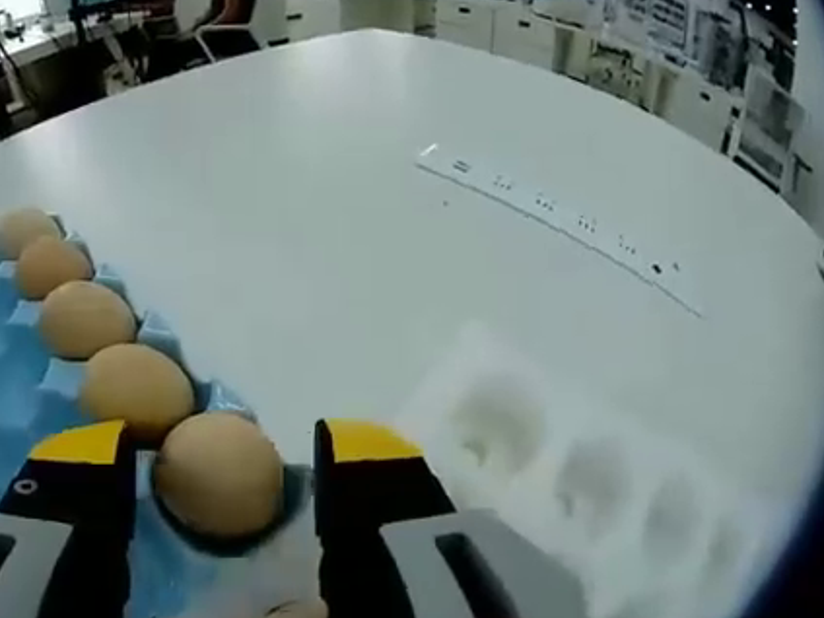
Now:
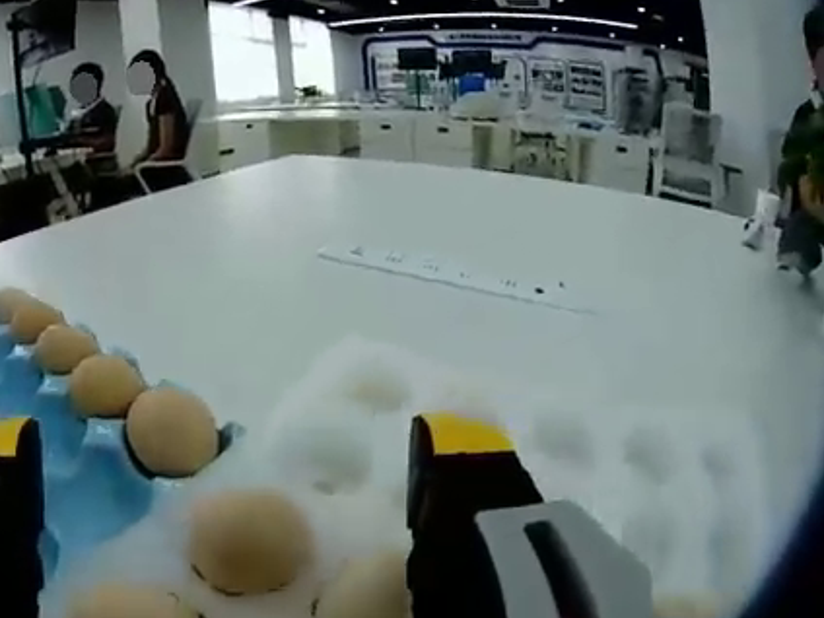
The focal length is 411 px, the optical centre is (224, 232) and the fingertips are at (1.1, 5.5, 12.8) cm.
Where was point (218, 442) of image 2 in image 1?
[283, 491]
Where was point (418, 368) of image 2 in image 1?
[551, 395]
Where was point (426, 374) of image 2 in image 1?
[560, 406]
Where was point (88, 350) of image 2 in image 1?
[112, 328]
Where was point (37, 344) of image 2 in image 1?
[46, 306]
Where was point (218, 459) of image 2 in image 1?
[284, 528]
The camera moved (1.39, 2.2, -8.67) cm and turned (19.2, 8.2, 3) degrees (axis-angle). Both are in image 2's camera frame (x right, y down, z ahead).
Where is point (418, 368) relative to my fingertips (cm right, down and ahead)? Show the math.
Same point in image 1: (551, 395)
Lens distortion: too large to triangulate
Depth ≈ 19.8 cm
Right of the camera ≈ 10.6 cm
Down from the camera ≈ 7.5 cm
Offset = (right, down, depth) − fingertips = (10.6, 7.5, 19.8) − (1.1, 5.5, 12.8) = (9.5, 2.0, 7.0) cm
Would the fingertips close on that exact spot? no
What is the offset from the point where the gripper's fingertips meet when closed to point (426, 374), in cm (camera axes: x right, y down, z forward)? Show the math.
Same point in image 1: (560, 406)
Lens distortion: too large to triangulate
Depth ≈ 19.2 cm
Right of the camera ≈ 10.8 cm
Down from the camera ≈ 7.6 cm
Offset = (right, down, depth) − fingertips = (10.8, 7.6, 19.2) − (1.1, 5.5, 12.8) = (9.7, 2.1, 6.4) cm
Would the fingertips close on that exact spot? no
